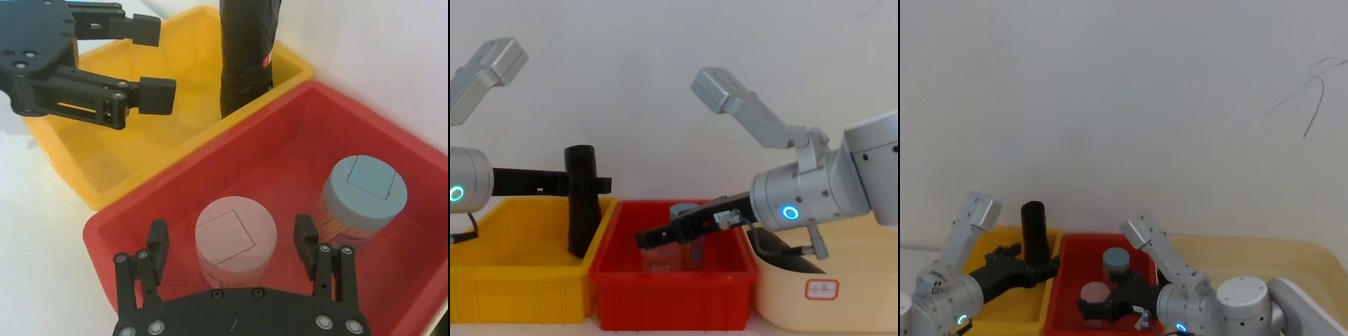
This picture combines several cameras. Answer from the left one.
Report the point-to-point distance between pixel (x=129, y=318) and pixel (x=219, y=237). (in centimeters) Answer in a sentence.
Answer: As the crow flies, pixel (x=129, y=318) to pixel (x=219, y=237) is 8.0 cm.
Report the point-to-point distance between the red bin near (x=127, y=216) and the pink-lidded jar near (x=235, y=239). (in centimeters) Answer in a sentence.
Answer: As the crow flies, the red bin near (x=127, y=216) to the pink-lidded jar near (x=235, y=239) is 8.2 cm.
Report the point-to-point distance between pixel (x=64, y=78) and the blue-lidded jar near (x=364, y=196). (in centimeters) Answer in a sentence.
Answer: As the crow flies, pixel (x=64, y=78) to the blue-lidded jar near (x=364, y=196) is 18.4 cm.
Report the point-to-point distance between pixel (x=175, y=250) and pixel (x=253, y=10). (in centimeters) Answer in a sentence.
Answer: As the crow flies, pixel (x=175, y=250) to pixel (x=253, y=10) is 20.0 cm.
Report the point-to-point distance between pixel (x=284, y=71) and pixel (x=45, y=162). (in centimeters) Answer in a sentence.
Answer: As the crow flies, pixel (x=284, y=71) to pixel (x=45, y=162) is 26.6 cm.
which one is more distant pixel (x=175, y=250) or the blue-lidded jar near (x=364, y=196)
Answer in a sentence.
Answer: Comparing the blue-lidded jar near (x=364, y=196) and pixel (x=175, y=250), the more distant object is pixel (x=175, y=250).
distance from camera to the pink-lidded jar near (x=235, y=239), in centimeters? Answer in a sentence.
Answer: In this image, the depth of the pink-lidded jar near (x=235, y=239) is roughly 17.7 cm.
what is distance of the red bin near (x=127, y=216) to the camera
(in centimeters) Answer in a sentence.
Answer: By my estimate, the red bin near (x=127, y=216) is 21.0 cm from the camera.
